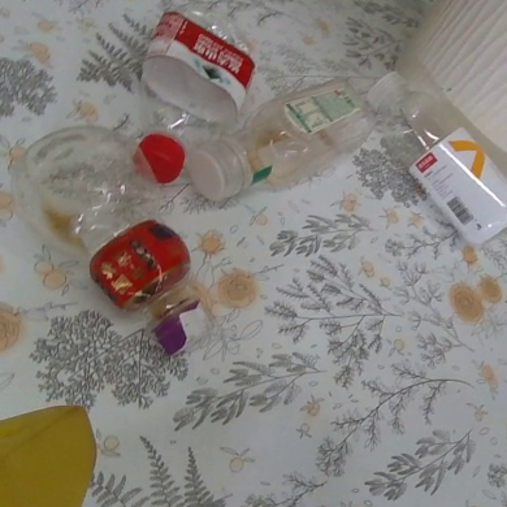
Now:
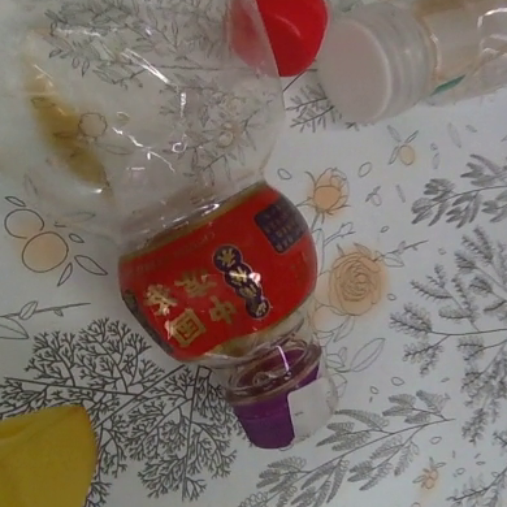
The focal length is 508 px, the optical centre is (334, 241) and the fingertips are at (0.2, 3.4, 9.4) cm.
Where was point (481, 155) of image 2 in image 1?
[316, 215]
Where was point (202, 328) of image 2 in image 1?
[129, 283]
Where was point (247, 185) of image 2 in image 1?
[144, 220]
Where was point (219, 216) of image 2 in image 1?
[129, 229]
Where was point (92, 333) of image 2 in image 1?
[81, 317]
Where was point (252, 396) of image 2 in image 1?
[160, 319]
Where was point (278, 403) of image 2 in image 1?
[175, 321]
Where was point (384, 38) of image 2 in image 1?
[214, 155]
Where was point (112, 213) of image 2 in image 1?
[84, 256]
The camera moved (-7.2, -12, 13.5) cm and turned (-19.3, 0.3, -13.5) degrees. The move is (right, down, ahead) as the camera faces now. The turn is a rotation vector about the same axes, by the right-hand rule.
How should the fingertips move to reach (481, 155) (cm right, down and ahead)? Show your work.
In image 1: (316, 215)
Lens distortion: small
With the camera's turn undone = (316, 215) rotated by (19.3, -0.3, 13.5) degrees = (340, 31)
Disparity in x = 340 - 481 = -141 px
Pixels from centre = 340 - 334 = 6 px
Depth = (focal length · move right - pixels from centre · move ahead) / disparity = (508 · (-7.2) - 6 · 13.5) / (-141) = (-3657.6 - 81) / (-141) = -3738.6 / (-141) = 26.5 cm
Right of the camera = (x - centre x) · depth / focal length = (481 - 334) · 26.5 / 508 = 7.7 cm
Down from the camera = (y - centre y) · depth / focal length = (155 - 241) · 26.5 / 508 = -4.5 cm
Offset = (right, down, depth) - fingertips = (7.7, -4.5, 26.5) - (0.2, 3.4, 9.4) = (7.5, -7.9, 17.1) cm
Between the fingers? no
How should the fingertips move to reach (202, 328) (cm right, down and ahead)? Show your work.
In image 1: (129, 283)
Lens distortion: small
With the camera's turn undone = (129, 283) rotated by (19.3, -0.3, 13.5) degrees = (133, 57)
Disparity in y = 57 - 328 = -271 px
Pixels from centre = 57 - 241 = -184 px
Depth = (focal length · move down - pixels from centre · move ahead) / disparity = (508 · (-12) - (-184) · 13.5) / (-271) = (-6096 - (-2484)) / (-271) = -3612 / (-271) = 13.3 cm
Right of the camera = (x - centre x) · depth / focal length = (202 - 334) · 13.3 / 508 = -3.5 cm
Down from the camera = (y - centre y) · depth / focal length = (328 - 241) · 13.3 / 508 = 2.3 cm
Offset = (right, down, depth) - fingertips = (-3.5, 2.3, 13.3) - (0.2, 3.4, 9.4) = (-3.7, -1.1, 3.9) cm
Between the fingers? no
